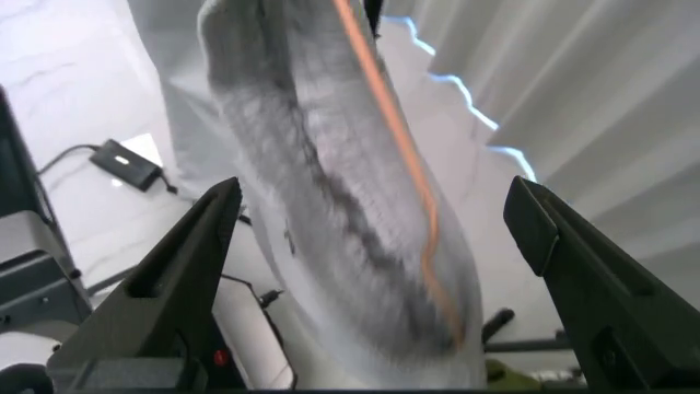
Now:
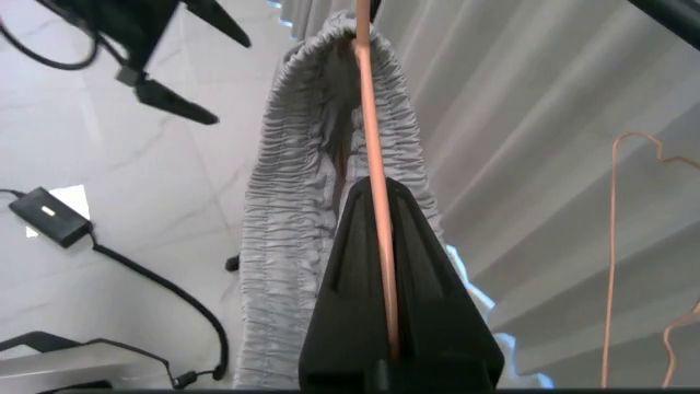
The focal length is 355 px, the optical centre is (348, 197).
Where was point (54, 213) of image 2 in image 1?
[127, 162]
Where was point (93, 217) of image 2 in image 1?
[163, 162]
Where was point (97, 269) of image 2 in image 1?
[175, 208]
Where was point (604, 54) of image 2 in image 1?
out of view
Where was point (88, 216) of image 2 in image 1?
[158, 162]
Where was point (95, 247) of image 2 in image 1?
[169, 189]
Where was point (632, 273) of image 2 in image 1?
out of view
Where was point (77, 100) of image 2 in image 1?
[120, 48]
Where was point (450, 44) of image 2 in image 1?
out of view
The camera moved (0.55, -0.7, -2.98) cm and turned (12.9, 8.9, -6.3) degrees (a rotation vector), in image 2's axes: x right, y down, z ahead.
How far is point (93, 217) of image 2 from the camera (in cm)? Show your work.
Match in image 1: (163, 162)
Lens distortion: small
With the camera's turn undone = (163, 162) rotated by (-12.9, -8.9, 6.3) degrees = (88, 217)
Shift in x = 88 - 93 = -5 px, too small to triangulate
Depth ~ 113.1 cm
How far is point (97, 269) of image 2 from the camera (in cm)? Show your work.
Match in image 1: (175, 208)
Lens distortion: small
With the camera's turn undone = (175, 208) rotated by (-12.9, -8.9, 6.3) degrees = (89, 270)
Shift in x = 89 - 97 = -8 px, too small to triangulate
Depth ~ 104.5 cm
